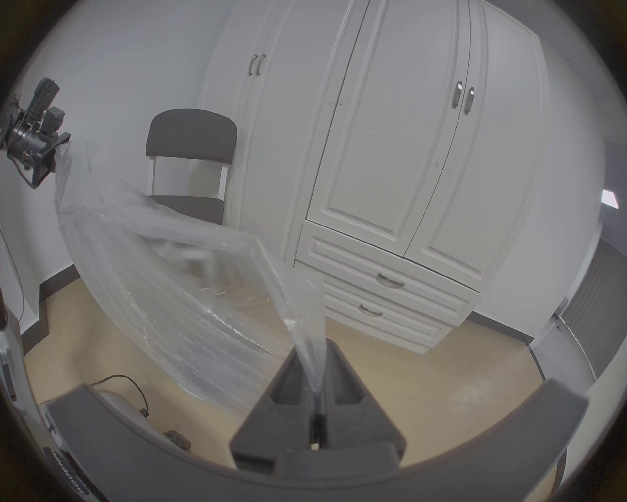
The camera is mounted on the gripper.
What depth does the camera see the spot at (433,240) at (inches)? 20.4
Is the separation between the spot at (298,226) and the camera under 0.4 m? no
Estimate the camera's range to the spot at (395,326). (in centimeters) 69.4
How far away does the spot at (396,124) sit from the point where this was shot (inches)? 16.8
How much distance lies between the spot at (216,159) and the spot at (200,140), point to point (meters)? 0.108
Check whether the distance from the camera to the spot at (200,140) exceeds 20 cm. yes
